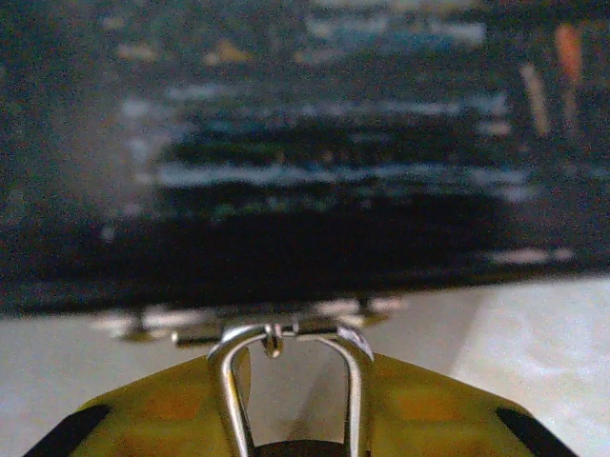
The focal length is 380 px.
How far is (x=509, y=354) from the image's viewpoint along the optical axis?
0.354ft

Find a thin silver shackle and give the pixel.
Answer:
(355, 390)

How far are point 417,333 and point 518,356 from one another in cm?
3.1

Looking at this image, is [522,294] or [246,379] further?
[522,294]

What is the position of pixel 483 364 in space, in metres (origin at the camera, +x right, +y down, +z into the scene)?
(0.053, 0.038, 0.107)

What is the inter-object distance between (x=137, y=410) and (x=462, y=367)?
3.39 inches

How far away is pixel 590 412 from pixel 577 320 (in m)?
0.026

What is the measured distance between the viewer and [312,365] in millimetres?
103

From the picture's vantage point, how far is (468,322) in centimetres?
10.8

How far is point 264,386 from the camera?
0.101 m

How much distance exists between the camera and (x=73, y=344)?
98 millimetres

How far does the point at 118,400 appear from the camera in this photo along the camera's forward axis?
0.216 ft

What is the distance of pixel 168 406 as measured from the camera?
72 mm

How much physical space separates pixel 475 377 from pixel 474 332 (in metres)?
0.013

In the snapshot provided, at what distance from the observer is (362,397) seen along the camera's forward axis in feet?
0.258

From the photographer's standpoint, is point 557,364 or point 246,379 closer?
point 246,379

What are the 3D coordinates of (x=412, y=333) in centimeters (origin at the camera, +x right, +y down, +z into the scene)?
(3.2, 2.9, 10.6)
